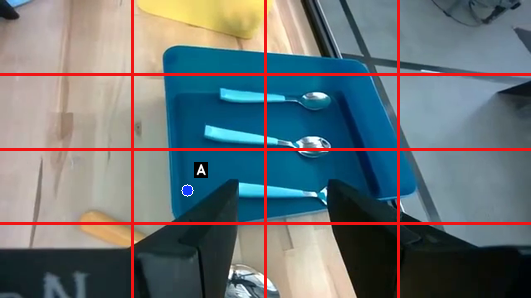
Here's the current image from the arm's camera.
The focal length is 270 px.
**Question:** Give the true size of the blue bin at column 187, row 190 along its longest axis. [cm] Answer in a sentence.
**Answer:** Taking its longest dimension, the blue bin at column 187, row 190 measures about 26.1 cm.

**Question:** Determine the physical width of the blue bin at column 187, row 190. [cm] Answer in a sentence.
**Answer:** The blue bin at column 187, row 190 measures 18.6 cm across.

